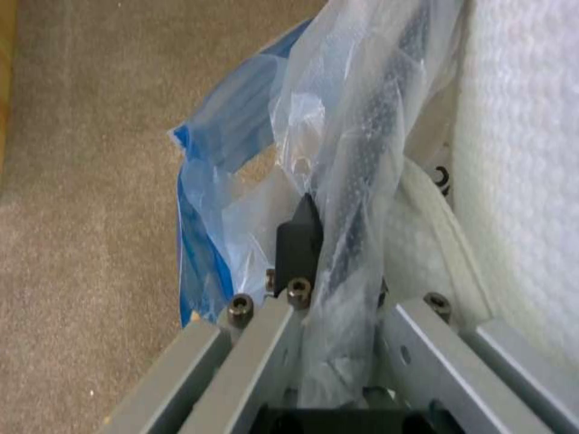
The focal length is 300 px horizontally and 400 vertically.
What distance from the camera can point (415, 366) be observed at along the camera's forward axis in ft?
0.269

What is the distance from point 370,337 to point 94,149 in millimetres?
542

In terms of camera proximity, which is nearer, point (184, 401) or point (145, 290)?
point (184, 401)

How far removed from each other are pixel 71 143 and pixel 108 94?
0.091 metres

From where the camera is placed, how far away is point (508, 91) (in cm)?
9.7

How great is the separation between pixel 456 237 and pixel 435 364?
0.180ft

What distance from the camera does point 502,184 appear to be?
0.102 meters

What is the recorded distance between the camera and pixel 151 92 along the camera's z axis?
21.04 inches

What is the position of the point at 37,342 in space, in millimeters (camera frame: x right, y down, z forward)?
(-345, 127, 399)

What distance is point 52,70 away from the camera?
0.525 meters

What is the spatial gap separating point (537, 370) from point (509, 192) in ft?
0.157

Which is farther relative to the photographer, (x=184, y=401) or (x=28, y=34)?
(x=28, y=34)

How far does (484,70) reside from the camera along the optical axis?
4.18 inches

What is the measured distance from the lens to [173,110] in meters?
0.529

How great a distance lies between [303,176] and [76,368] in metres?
0.421

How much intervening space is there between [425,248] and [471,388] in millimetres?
57

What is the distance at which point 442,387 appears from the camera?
7.2cm

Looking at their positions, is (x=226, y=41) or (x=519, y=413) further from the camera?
(x=226, y=41)

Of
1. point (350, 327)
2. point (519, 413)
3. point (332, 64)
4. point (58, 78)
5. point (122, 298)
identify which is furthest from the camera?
point (58, 78)

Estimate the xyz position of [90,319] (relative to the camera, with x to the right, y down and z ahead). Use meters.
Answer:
(-0.282, 0.108, 0.415)

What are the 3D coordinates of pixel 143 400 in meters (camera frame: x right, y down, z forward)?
(-0.032, 0.030, 0.065)

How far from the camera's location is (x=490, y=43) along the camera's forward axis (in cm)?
10.3

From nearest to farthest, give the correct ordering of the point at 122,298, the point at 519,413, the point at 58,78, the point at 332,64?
the point at 519,413 < the point at 332,64 < the point at 122,298 < the point at 58,78
